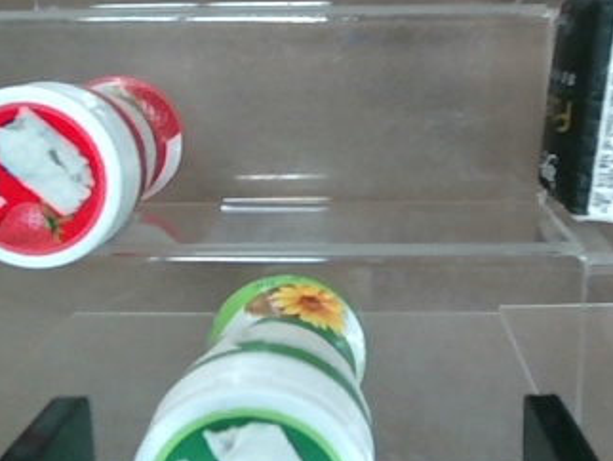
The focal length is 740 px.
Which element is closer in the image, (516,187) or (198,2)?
(516,187)

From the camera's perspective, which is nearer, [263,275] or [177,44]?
[263,275]

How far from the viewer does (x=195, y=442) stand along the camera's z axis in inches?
6.47

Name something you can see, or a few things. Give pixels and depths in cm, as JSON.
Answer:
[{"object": "red-bodied bottle", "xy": [54, 170], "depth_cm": 21.6}]

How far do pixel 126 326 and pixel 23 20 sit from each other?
0.129 meters

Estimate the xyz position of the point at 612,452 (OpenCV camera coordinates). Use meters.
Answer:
(0.104, 0.075, 0.250)

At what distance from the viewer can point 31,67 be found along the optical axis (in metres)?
0.292

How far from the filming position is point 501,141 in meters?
0.290

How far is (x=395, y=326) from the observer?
25.0 centimetres

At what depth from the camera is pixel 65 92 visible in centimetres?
21.6

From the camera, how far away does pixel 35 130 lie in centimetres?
21.4

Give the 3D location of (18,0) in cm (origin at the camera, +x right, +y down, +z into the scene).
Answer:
(-14.7, -11.8, 37.4)

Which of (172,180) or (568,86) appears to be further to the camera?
(172,180)

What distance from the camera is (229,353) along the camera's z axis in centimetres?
18.1

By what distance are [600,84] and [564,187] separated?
38 mm

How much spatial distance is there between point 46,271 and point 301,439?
0.422ft

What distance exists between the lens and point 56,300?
0.256m

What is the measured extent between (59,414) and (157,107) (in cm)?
16.1
